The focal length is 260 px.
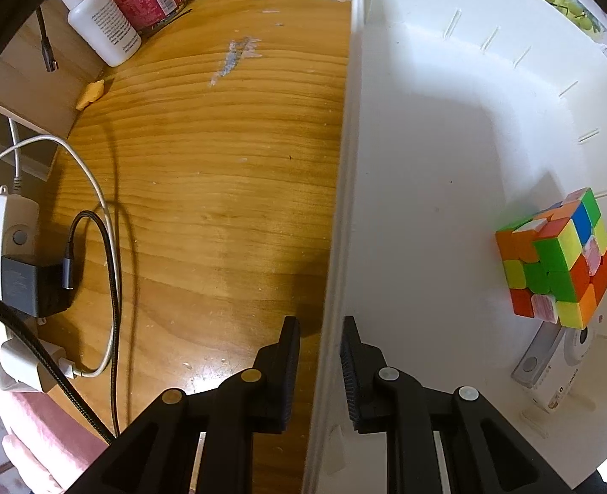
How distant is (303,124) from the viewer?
31.5 centimetres

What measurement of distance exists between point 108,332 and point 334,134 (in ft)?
1.435

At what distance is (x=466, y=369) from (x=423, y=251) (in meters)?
0.170

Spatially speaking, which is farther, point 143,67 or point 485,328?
point 143,67

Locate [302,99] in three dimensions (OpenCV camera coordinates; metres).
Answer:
(-0.004, -0.203, 0.320)

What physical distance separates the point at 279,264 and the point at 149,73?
1.469 feet

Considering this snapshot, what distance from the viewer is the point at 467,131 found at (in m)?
0.292

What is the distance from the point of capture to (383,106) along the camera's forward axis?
0.303 metres

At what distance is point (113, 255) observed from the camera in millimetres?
301

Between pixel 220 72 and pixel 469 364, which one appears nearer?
pixel 469 364

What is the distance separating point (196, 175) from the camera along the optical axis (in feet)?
1.043

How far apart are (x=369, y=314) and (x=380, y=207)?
0.403ft

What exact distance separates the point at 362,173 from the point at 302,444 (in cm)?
35.7

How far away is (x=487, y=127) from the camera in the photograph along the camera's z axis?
0.950 feet

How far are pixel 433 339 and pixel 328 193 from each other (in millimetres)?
217

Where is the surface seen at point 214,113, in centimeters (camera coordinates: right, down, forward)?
(-13.0, -19.2, 32.7)

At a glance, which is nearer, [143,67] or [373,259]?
[373,259]

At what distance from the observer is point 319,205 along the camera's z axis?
0.303 meters

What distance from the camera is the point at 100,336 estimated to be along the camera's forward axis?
30.7cm

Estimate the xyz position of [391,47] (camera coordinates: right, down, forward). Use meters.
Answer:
(0.136, -0.326, 0.313)

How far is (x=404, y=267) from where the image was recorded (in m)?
0.282
